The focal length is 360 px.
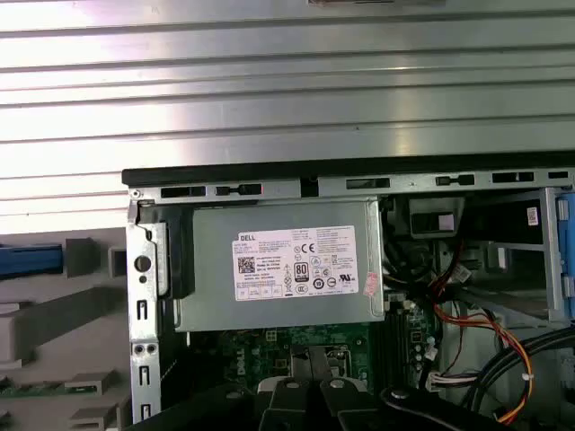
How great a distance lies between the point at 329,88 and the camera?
388 millimetres

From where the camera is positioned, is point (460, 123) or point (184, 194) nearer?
point (184, 194)

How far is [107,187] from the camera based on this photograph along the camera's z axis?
37.9cm

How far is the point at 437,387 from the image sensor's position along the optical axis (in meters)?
0.337

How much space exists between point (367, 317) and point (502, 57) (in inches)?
13.93

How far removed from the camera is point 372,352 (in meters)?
0.361

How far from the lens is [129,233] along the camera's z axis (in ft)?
0.679

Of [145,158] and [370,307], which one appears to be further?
[145,158]

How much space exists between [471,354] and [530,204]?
0.185m

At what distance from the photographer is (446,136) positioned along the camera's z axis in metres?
0.389

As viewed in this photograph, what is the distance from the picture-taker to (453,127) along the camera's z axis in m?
0.390

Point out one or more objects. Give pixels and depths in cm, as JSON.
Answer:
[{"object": "white sticker", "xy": [301, 262], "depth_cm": 22.3}]

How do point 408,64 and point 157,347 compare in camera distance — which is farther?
point 408,64

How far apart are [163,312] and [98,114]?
27.2cm

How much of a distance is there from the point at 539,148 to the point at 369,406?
1.353ft

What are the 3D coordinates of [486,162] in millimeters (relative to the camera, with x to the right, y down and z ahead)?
(122, -35, 217)

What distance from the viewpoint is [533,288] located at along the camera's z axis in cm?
32.1

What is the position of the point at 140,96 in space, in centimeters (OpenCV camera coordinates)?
(-16.0, -13.4, 38.2)
